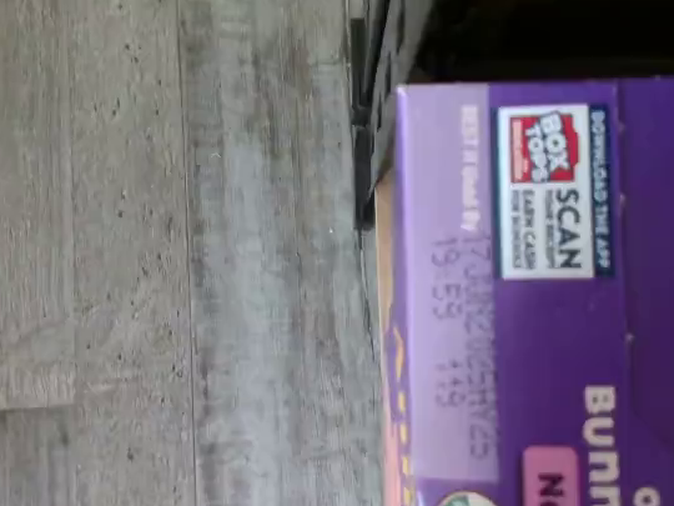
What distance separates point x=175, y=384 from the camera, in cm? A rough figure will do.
approximately 37 cm
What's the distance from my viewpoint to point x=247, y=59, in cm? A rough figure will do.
approximately 39 cm
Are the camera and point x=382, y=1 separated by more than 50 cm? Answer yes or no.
no
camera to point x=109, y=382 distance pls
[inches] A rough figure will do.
approximately 15 in
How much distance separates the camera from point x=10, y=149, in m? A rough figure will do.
approximately 0.38 m
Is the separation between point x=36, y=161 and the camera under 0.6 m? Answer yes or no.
yes
